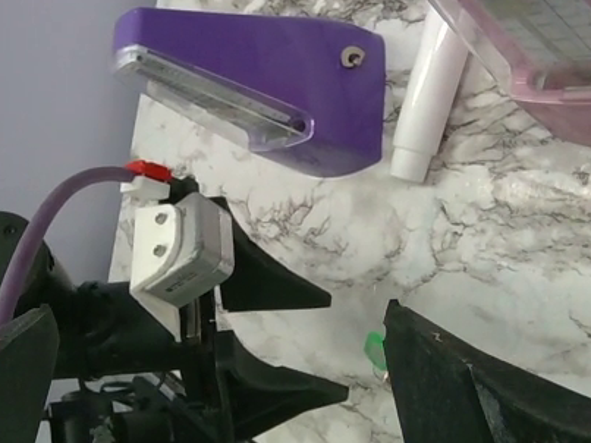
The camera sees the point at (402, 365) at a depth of 133 mm.
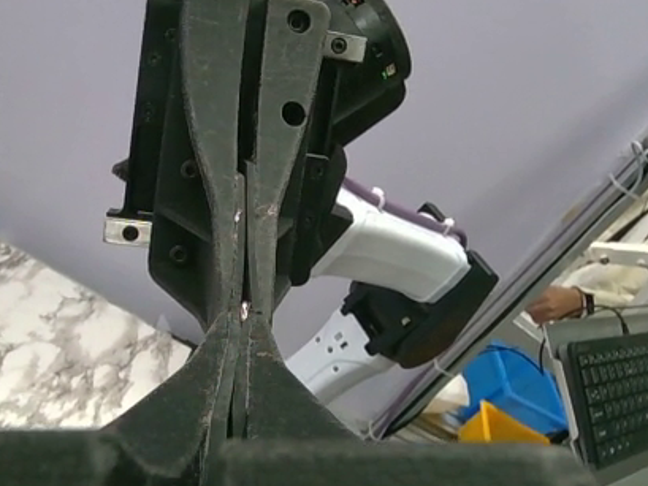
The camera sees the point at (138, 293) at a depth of 917 mm.
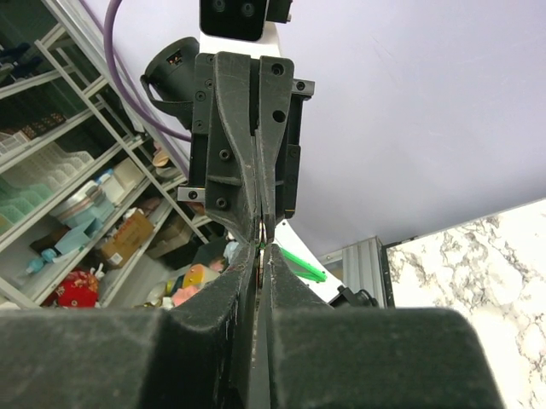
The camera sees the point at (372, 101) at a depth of 652 mm.
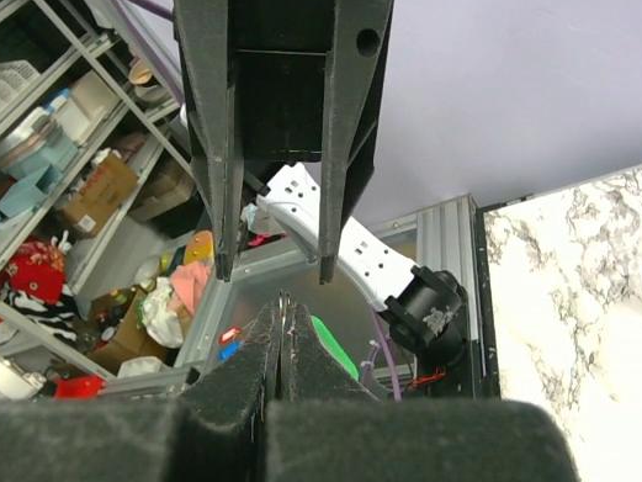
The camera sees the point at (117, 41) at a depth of 2254 mm.
